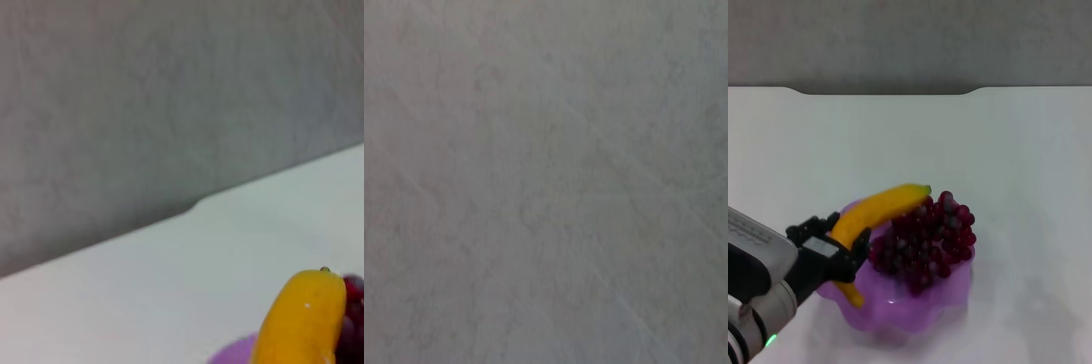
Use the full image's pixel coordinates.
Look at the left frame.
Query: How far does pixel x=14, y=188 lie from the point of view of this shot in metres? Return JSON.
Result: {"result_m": 0.54}
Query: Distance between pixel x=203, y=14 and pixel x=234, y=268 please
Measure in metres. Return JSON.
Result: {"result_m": 0.33}
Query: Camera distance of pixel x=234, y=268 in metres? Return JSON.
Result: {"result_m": 0.51}
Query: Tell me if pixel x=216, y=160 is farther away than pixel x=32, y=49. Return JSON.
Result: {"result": true}
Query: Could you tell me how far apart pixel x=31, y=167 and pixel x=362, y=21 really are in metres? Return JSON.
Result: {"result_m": 0.56}
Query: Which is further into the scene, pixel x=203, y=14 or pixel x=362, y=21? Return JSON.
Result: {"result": "pixel x=362, y=21"}
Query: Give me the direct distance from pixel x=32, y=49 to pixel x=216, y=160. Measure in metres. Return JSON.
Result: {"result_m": 0.30}
